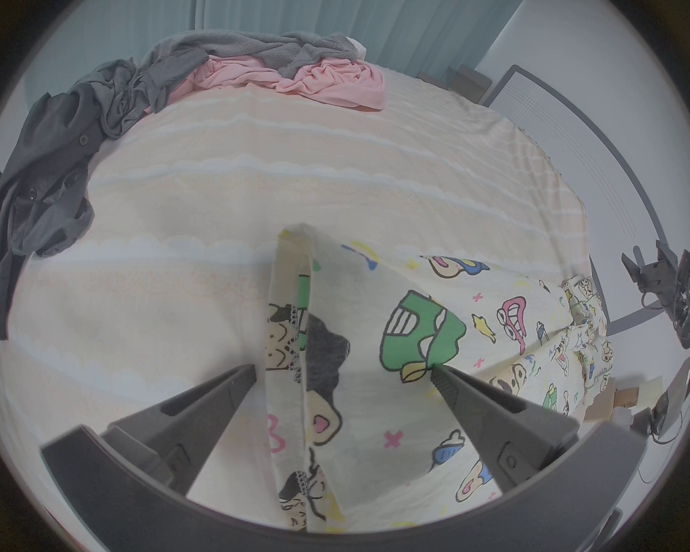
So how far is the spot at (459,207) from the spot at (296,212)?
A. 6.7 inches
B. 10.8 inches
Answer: A.
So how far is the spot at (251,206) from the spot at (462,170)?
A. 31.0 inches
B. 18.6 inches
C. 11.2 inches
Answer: C.
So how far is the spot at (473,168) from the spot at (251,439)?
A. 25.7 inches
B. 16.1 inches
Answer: B.
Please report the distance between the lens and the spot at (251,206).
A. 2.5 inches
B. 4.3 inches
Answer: B.
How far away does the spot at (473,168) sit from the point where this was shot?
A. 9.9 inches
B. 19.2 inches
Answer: A.
